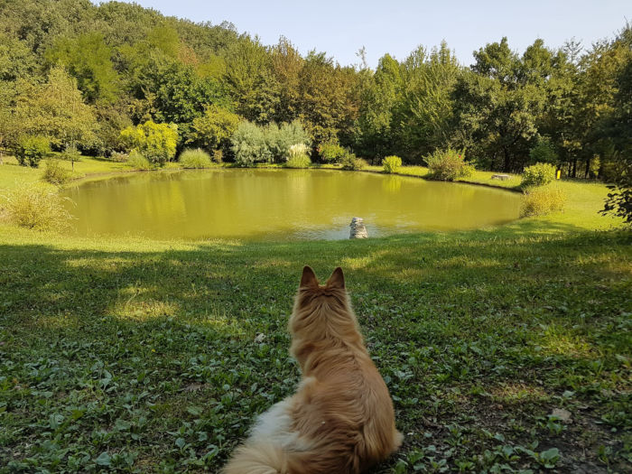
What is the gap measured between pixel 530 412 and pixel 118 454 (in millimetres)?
2972

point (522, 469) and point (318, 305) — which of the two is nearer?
point (522, 469)

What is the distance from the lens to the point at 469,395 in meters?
3.04

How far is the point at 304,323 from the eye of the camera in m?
3.09

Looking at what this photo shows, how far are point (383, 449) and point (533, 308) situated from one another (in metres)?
3.46

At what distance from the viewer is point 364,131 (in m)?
46.0

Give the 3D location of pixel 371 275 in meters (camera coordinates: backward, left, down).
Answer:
(-7.15, -1.10, 0.77)

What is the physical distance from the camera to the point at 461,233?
13.6 m

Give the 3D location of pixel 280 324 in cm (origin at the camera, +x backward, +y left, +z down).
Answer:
(-478, 47, 116)

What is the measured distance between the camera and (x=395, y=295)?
582 centimetres

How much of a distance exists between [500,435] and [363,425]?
3.55ft

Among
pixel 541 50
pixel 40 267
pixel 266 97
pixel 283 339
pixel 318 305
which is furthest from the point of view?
pixel 266 97

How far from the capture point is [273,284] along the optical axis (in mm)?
6770

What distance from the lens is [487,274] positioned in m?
6.40

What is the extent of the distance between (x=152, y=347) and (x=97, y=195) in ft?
80.9

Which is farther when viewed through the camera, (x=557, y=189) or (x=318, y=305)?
(x=557, y=189)

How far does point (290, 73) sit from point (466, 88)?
84.6 feet

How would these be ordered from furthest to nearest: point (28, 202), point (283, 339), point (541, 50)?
point (541, 50), point (28, 202), point (283, 339)

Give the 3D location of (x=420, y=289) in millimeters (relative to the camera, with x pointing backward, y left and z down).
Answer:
(-5961, -1717, 862)

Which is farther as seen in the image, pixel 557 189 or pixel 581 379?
pixel 557 189

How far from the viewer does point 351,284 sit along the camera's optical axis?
6.58 metres

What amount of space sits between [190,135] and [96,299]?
43.6m

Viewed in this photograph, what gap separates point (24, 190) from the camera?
48.3 ft
